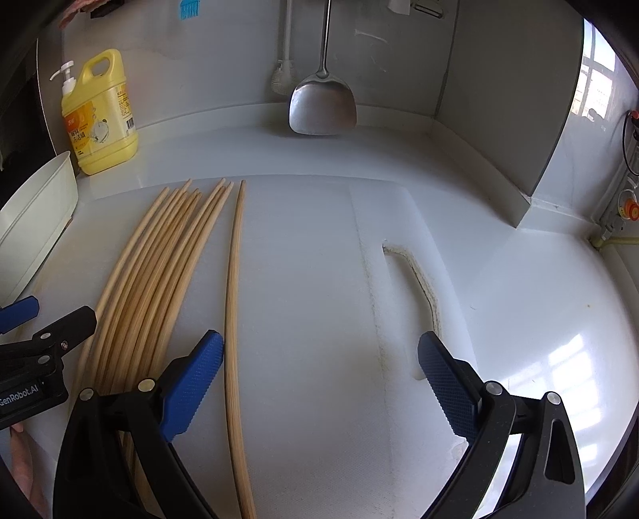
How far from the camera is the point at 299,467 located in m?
0.083

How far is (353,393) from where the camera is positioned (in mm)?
108

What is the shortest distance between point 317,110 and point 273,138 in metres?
0.074

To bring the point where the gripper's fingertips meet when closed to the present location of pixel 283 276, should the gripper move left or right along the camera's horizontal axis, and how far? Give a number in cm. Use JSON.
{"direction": "left", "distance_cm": 2.4}

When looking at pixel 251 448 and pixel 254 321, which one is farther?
pixel 254 321

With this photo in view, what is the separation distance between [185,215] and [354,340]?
0.508 feet

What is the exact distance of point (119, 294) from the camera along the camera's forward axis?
4.77 inches

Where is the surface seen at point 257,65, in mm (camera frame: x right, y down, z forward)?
(-102, -331, 279)

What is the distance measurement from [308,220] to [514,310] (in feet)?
0.599

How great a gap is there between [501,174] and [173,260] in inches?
14.38

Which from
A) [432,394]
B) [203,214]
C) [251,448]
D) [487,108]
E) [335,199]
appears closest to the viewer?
[251,448]

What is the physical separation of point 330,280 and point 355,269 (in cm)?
1.9

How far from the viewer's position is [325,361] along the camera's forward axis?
0.117 m

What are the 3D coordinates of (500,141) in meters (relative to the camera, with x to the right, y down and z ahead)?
(0.242, -0.178, 0.232)

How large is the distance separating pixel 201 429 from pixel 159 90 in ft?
1.595

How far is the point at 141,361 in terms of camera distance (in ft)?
0.326

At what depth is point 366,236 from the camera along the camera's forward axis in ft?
0.575

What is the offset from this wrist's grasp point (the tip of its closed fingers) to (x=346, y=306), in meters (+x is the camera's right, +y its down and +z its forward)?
(0.013, -0.017, 0.009)

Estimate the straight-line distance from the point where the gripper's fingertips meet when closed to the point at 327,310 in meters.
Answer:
0.017

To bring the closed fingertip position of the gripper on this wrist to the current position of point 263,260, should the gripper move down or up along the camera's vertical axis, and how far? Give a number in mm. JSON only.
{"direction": "up", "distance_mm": 44}

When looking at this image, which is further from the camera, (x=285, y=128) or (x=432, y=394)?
(x=285, y=128)

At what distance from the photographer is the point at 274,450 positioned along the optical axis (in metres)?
0.088

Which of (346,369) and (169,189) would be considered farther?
(169,189)

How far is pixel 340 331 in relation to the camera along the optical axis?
0.419ft

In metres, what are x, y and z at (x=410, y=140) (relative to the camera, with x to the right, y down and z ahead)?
(0.149, -0.221, 0.350)

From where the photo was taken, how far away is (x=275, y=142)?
0.977ft

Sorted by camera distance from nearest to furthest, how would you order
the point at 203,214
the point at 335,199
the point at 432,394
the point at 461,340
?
the point at 432,394 → the point at 461,340 → the point at 203,214 → the point at 335,199
